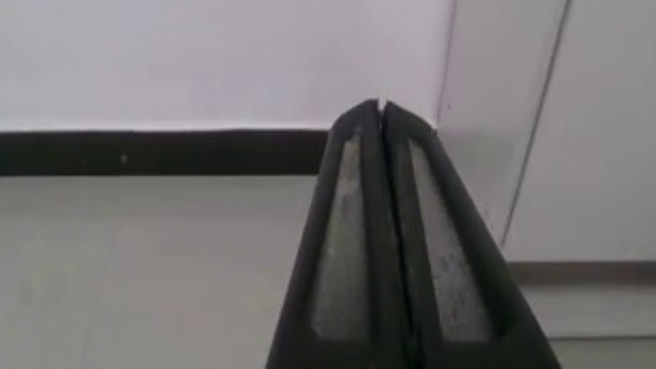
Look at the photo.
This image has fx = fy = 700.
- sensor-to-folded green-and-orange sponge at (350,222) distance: Not in the image.
- farther target (the spot at (567,142), the spot at (211,187)): The spot at (211,187).
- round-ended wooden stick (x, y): Round-ended wooden stick not found.
